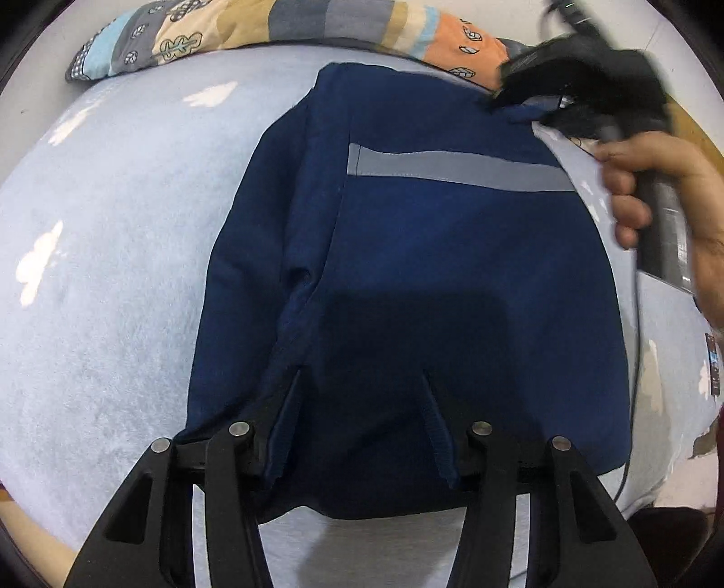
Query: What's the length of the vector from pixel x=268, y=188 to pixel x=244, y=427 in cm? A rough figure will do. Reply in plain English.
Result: That's roughly 13 centimetres.
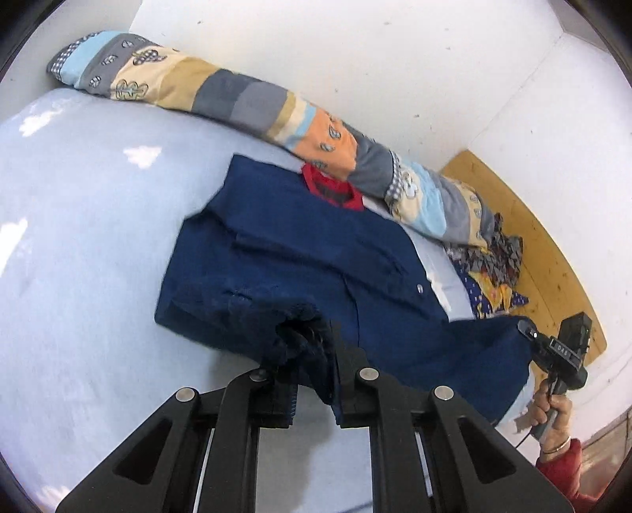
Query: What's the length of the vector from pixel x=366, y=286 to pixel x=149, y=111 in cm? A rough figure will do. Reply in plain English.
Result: That's roughly 70 centimetres.
